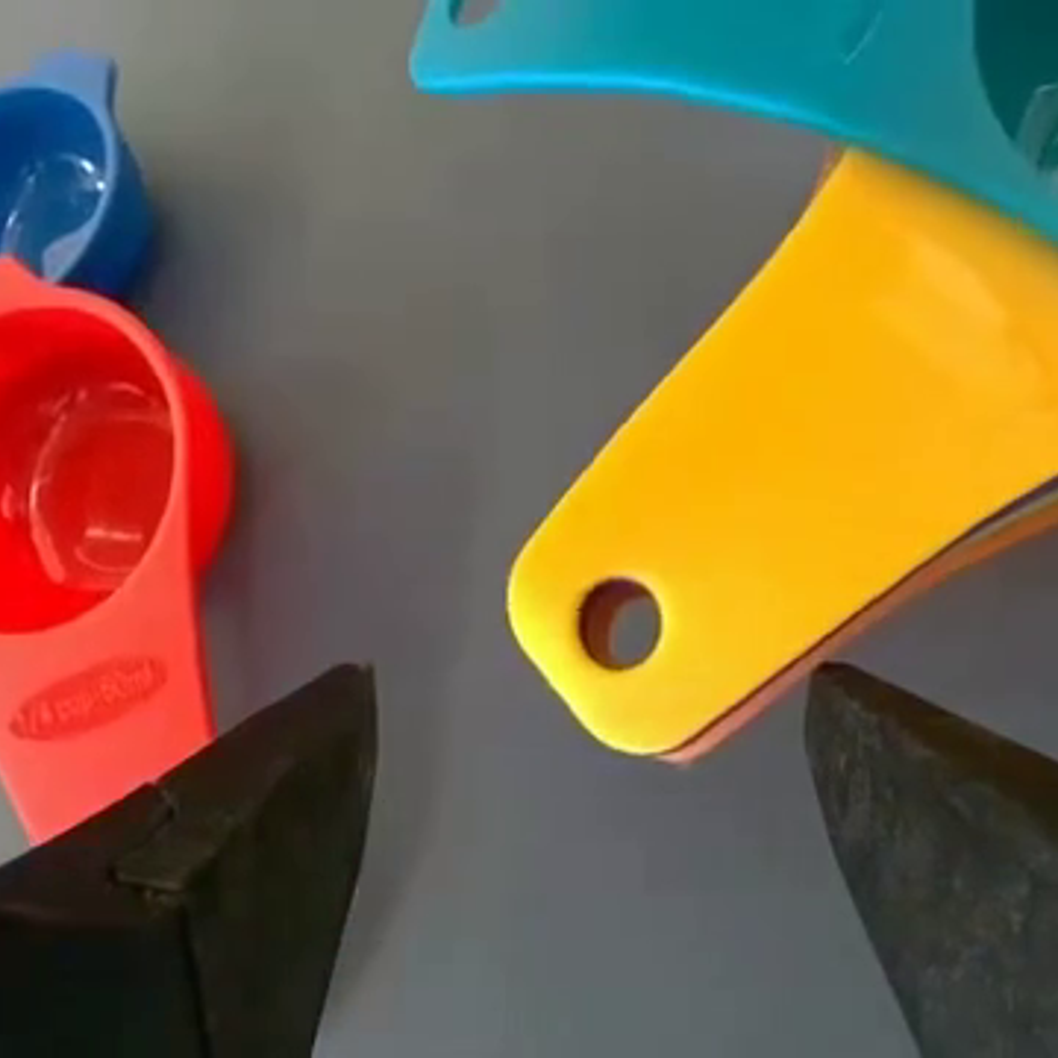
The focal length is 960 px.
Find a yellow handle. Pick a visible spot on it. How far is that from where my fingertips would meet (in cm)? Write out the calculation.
Where the fingertips would meet: at (596, 703), depth ≈ 11.0 cm
Yellow handle: at (927, 365), depth ≈ 9.2 cm
Ahead = object depth - fingertip depth = 9.2 - 11.0 = -1.8 cm
Right of the fingertips ≈ 3.1 cm
Down from the fingertips ≈ -3.6 cm
Total distance = √(ahead² + right² + down²) = √((-1.8)² + 3.1² + (-3.6)²) = 5.1 cm
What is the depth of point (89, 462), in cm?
17.8
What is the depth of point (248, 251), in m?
0.188
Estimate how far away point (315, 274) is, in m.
0.183
